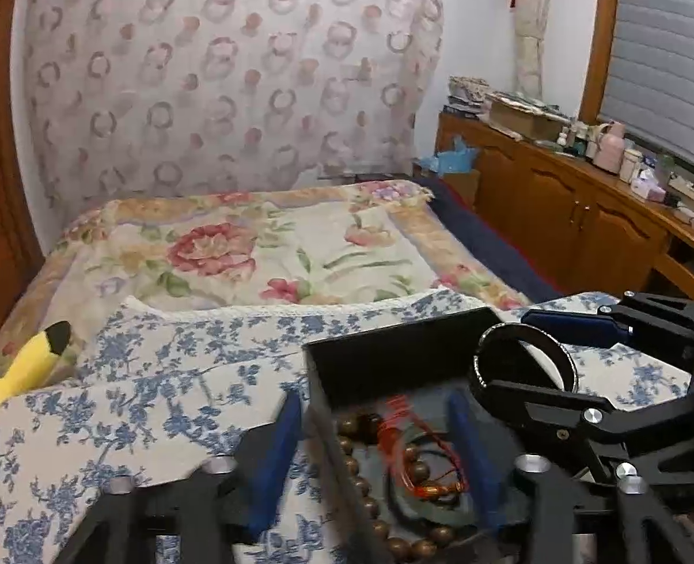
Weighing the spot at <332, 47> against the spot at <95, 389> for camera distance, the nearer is the spot at <95, 389>.
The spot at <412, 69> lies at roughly 1.76 metres from the camera.
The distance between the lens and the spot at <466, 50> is 1.79 metres.
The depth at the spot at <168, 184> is 1.71 metres.
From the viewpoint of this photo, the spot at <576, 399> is 0.11 metres away.
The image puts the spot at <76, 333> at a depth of 0.57 metres.
